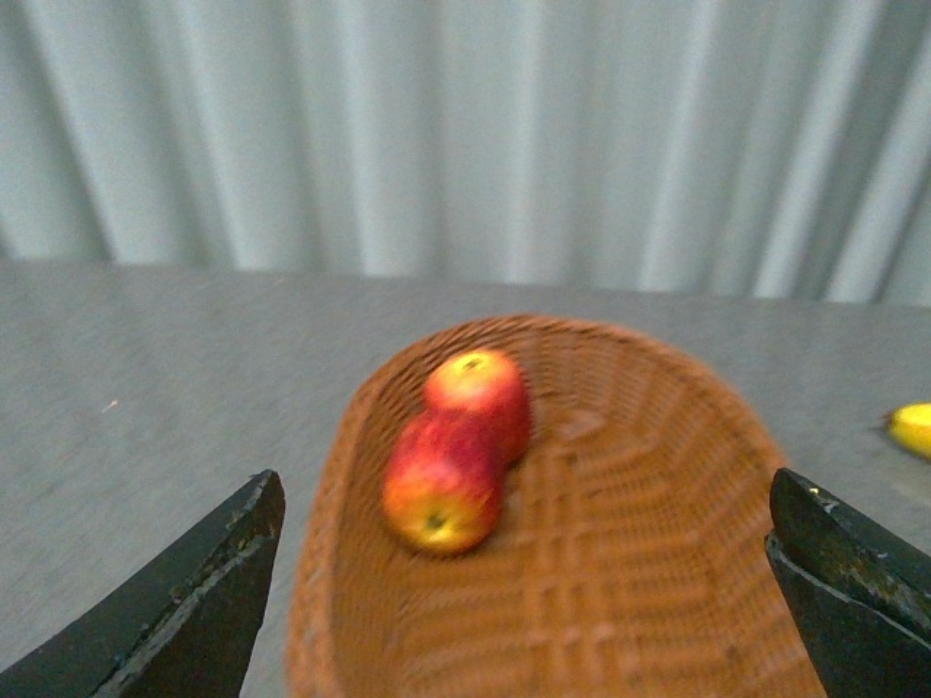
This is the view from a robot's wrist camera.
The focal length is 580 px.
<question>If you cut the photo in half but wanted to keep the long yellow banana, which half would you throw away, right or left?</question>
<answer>left</answer>
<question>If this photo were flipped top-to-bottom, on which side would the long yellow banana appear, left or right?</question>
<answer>right</answer>
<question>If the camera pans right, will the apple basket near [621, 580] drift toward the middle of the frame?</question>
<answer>yes</answer>
